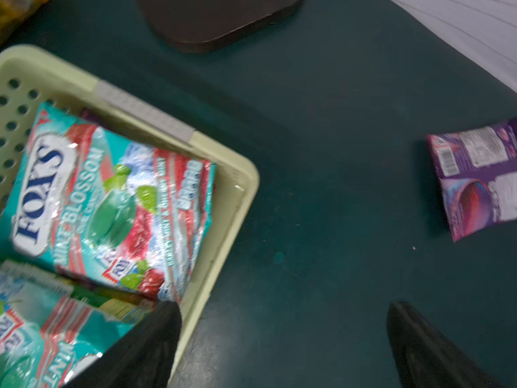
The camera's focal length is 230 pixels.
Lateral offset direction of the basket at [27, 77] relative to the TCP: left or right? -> left
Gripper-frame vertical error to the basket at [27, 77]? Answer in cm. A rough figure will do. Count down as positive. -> -8
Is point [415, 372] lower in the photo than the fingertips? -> yes
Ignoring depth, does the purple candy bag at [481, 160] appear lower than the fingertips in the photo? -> no
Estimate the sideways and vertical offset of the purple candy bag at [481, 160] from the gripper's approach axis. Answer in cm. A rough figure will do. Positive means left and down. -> -27, 2
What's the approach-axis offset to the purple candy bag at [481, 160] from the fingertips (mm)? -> 233
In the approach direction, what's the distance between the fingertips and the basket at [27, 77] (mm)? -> 134
